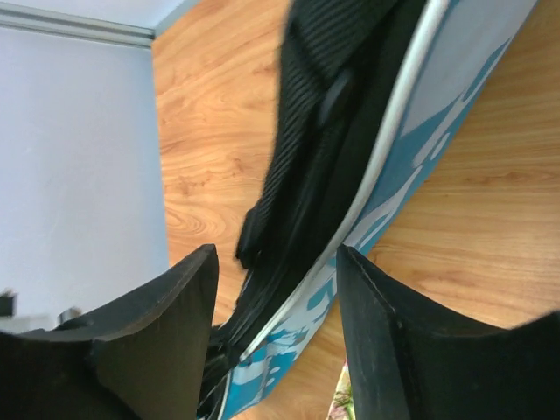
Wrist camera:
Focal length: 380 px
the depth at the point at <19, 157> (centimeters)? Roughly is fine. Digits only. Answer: 63
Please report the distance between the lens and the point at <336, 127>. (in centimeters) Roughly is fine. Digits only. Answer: 10
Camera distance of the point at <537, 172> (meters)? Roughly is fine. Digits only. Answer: 0.23
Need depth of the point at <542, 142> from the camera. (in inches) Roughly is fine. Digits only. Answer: 9
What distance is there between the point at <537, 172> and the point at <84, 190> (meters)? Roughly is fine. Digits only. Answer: 0.70
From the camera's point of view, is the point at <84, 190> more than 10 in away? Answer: Yes
